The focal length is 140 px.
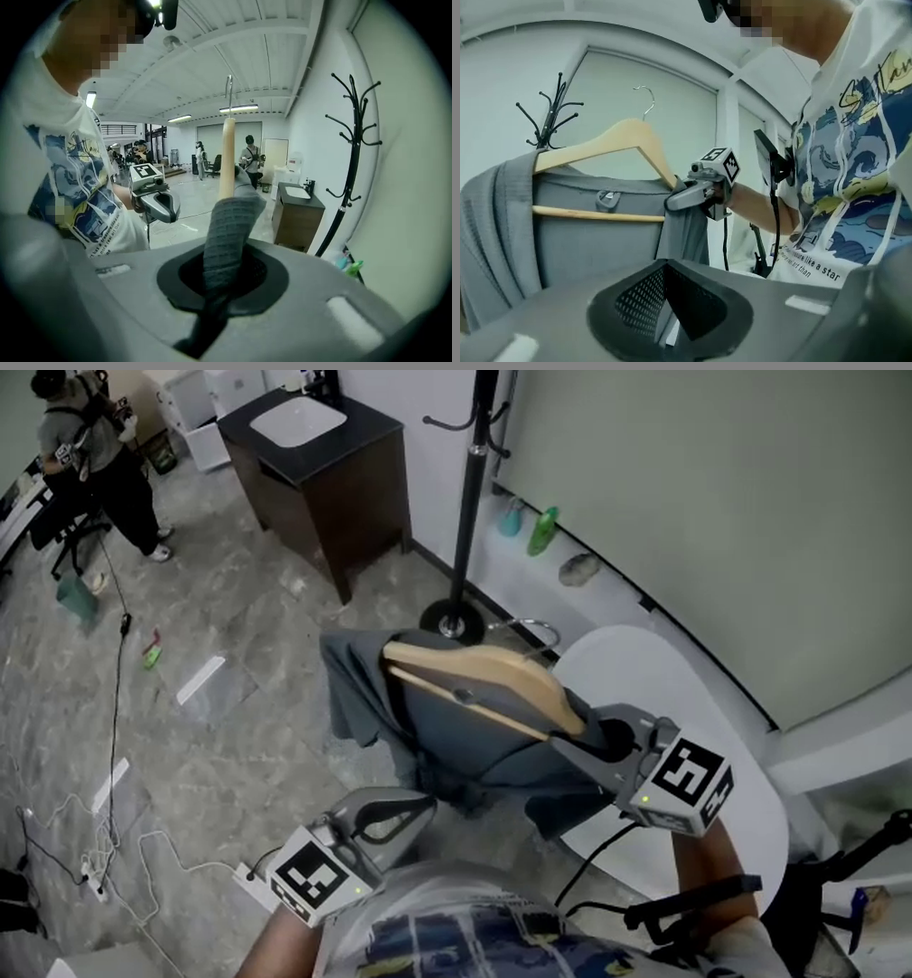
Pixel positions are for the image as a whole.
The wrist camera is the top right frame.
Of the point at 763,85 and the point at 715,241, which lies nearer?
the point at 715,241

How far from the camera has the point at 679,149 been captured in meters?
1.228

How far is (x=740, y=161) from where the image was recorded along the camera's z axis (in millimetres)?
1642

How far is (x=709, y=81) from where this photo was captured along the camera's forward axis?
1.447 metres

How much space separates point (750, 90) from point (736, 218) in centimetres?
171.7

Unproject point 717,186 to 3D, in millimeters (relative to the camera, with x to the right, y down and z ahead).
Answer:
(65, 10, 285)

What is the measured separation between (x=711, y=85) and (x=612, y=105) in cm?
117.4

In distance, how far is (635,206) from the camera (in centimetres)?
21.5

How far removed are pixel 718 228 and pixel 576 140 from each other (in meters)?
1.407

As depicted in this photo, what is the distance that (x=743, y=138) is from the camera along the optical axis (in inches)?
67.81

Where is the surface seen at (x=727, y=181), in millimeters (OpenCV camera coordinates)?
(87, 0, 283)

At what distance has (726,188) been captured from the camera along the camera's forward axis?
28.1 centimetres

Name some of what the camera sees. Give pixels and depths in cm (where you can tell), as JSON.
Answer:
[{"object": "garment", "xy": [585, 235]}, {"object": "rack", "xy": [549, 118], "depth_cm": 47.0}]

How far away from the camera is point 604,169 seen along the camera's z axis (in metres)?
0.892

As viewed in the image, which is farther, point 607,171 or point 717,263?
point 717,263

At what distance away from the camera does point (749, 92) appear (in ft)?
5.488

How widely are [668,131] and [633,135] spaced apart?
1048 mm

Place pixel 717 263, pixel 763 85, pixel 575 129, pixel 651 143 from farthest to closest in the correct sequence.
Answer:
pixel 763 85, pixel 717 263, pixel 575 129, pixel 651 143
